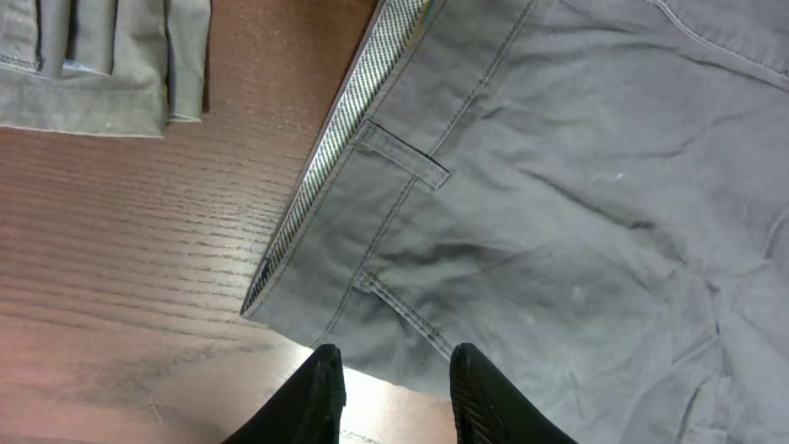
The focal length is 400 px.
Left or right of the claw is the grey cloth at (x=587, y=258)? right
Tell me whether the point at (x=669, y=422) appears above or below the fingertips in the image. below
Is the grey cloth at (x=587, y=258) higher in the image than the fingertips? yes
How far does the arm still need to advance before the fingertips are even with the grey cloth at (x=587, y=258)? 13.1 centimeters
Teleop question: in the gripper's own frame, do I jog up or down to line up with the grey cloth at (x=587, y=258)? down
